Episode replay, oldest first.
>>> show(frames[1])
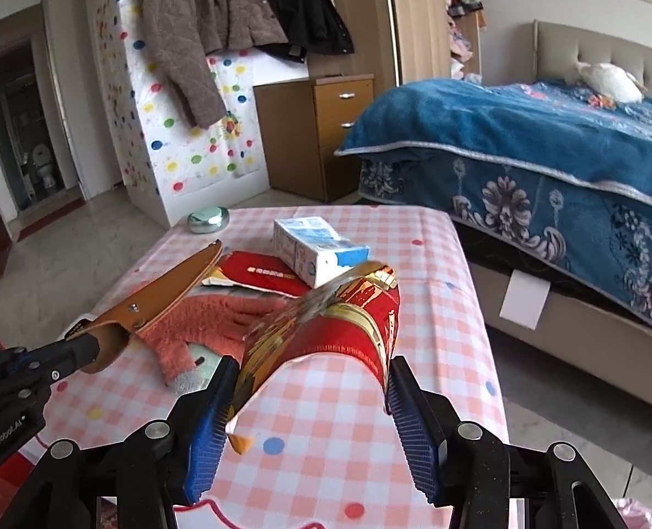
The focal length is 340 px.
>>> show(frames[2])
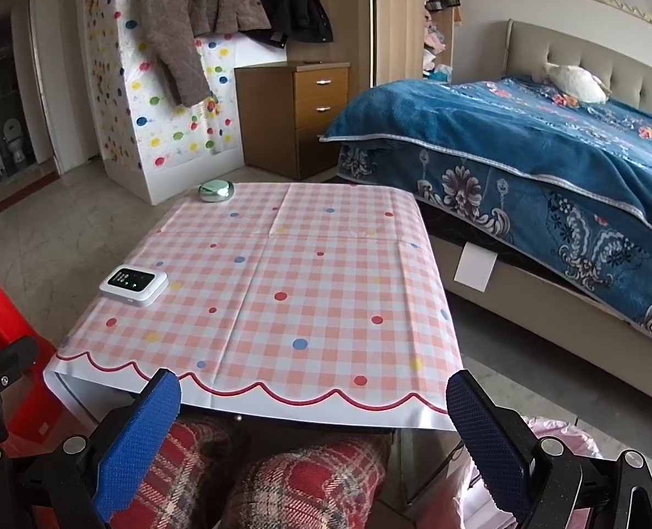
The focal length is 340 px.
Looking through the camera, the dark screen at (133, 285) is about 38 cm away.
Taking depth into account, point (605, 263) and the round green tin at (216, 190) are 76 cm apart.
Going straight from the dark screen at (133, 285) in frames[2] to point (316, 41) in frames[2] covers 169 cm.
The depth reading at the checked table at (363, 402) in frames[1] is 24 cm.
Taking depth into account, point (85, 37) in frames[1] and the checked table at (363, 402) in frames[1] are 333 cm apart.
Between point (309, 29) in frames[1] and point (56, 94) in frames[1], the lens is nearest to point (309, 29) in frames[1].
